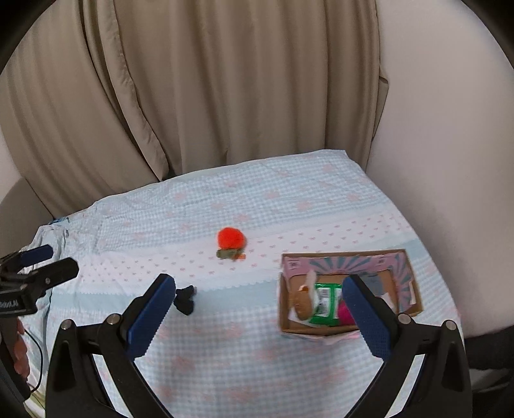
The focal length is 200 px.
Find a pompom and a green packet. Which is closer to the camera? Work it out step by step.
Pompom: pixel (231, 238), depth ~ 52.9 cm
Green packet: pixel (329, 292), depth ~ 40.7 cm
Comparison: 40.7 < 52.9
Closer: green packet
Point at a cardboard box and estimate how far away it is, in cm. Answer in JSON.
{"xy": [414, 309], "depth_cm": 29.1}
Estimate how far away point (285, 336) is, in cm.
39.0
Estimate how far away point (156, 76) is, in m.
0.577
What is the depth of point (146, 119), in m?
0.680
